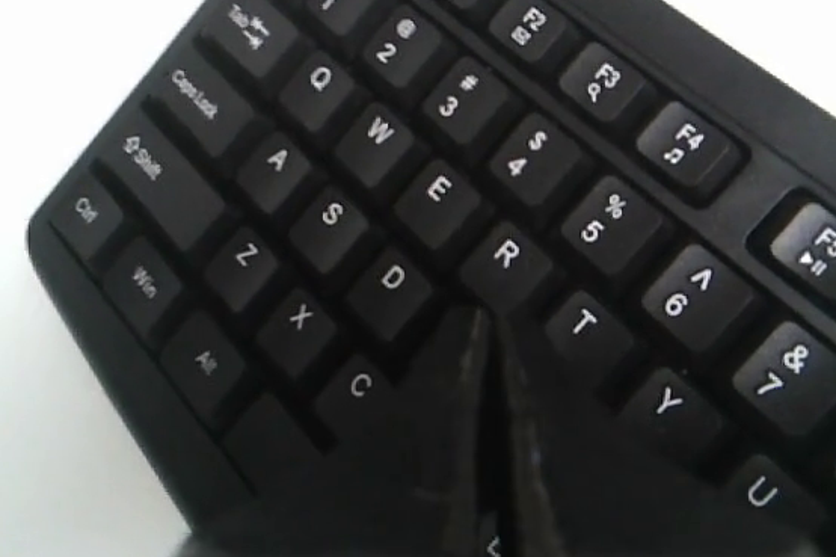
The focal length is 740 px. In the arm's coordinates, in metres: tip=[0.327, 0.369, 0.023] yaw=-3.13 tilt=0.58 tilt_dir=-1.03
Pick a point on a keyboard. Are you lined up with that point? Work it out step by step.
Keyboard: at (420, 110)
Spot straight below the gripper: (516, 387)
Error right in the image: about -0.022 m
Error up in the image: about 0.053 m
Image right, in the arm's axes = (cos(yaw), sin(yaw)) = (cos(-3.13), sin(-3.13)) = (-1.000, -0.012)
Image up, in the arm's axes = (-sin(yaw), cos(yaw)) = (0.012, -1.000)
Move = error right * image right + error up * image up = -0.022 * (-1.000, -0.012) + 0.053 * (0.012, -1.000) = (0.023, -0.053) m
Target = tip + move = (0.327, 0.369) + (0.023, -0.053) = (0.350, 0.316) m
Length of the move = sqrt(0.023^2 + (-0.053)^2) = 0.058 m
Lined up (within 0.02 m)? 0.058 >= 0.02, so no
